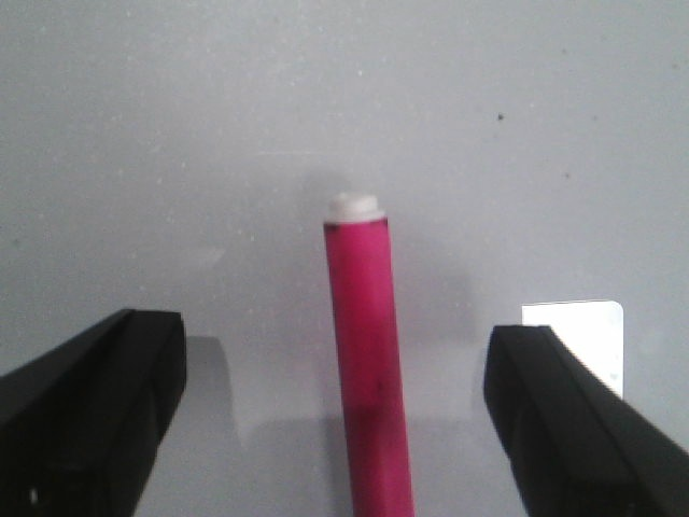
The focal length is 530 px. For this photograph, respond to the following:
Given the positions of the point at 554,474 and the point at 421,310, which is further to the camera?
the point at 421,310

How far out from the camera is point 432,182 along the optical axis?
138 millimetres

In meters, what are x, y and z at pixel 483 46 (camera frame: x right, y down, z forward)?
(0.036, -0.048, 0.136)

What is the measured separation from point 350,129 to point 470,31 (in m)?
0.040

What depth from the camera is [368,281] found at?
122 mm

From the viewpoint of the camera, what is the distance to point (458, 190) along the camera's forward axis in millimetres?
139

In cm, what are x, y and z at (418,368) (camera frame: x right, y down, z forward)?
(2.0, 3.6, 14.2)

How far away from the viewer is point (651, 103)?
0.453 ft

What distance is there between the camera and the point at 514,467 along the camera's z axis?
0.307ft

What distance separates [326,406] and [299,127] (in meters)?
0.074

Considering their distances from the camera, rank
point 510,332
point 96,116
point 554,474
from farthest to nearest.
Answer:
point 96,116 > point 510,332 > point 554,474

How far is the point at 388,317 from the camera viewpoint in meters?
0.125

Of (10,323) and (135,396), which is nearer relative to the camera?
(135,396)

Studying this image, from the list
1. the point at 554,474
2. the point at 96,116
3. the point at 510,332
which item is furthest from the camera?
the point at 96,116

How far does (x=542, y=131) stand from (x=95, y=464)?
4.81 inches

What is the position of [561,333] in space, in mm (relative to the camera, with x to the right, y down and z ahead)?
(57, 26, 141)

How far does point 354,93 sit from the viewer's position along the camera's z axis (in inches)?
5.37

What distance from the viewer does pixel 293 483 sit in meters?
0.144

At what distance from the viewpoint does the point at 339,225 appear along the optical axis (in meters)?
0.121

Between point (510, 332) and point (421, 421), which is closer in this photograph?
point (510, 332)

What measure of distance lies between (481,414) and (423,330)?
2.8cm

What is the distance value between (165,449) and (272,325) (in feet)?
0.144

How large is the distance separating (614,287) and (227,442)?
0.365 ft
